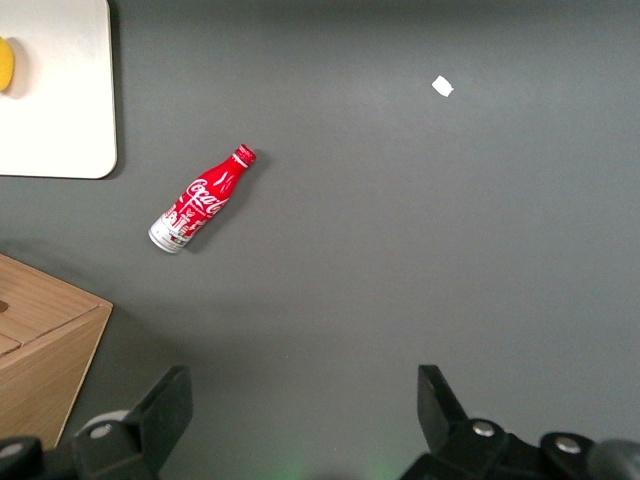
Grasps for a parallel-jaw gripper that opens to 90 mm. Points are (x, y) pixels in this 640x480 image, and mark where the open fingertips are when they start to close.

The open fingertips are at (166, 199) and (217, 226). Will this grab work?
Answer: Yes

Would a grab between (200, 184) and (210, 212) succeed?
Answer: No

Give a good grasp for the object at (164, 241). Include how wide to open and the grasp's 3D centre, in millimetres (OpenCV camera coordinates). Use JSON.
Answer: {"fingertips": [[189, 180], [224, 215]], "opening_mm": 70, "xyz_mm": [-169, -60, 554]}

